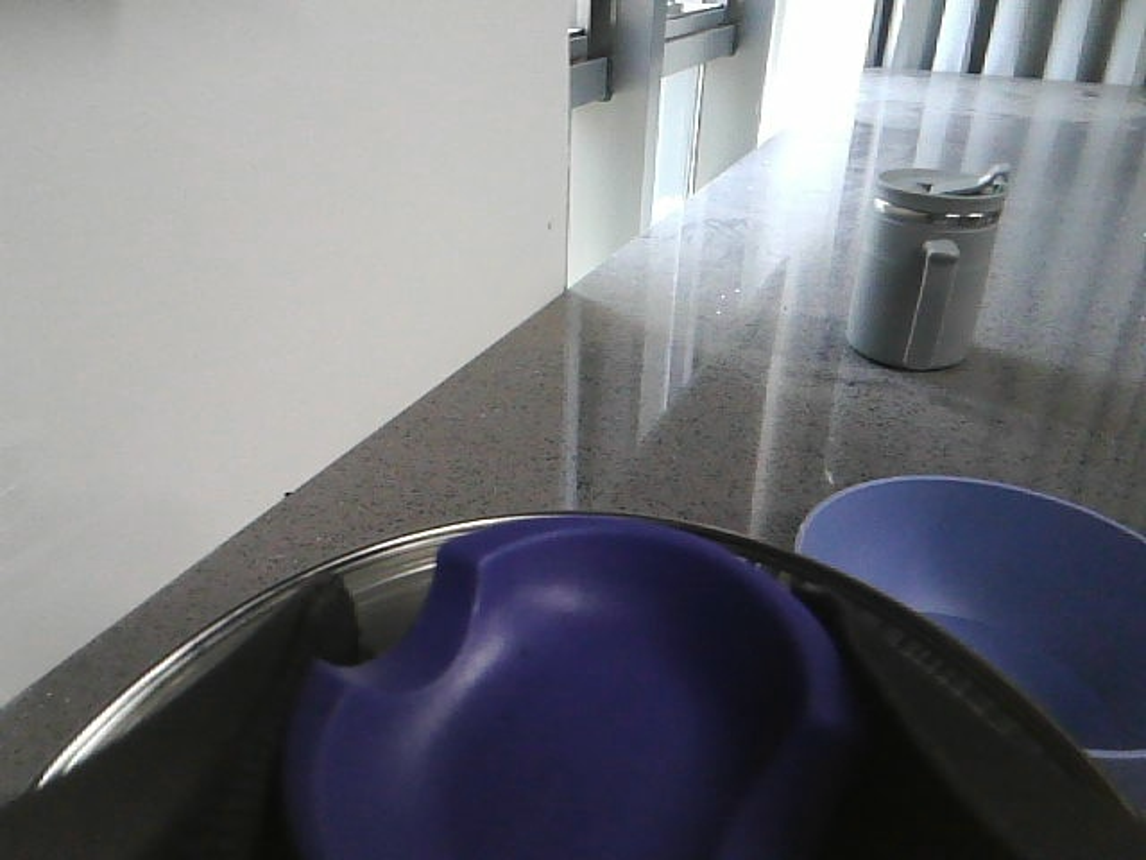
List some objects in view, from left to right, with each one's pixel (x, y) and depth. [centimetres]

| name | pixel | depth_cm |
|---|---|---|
| blue bowl | [561, 688] | 10.4 |
| silver metal mug | [930, 235] | 58.1 |
| blue bowl | [1048, 590] | 36.8 |

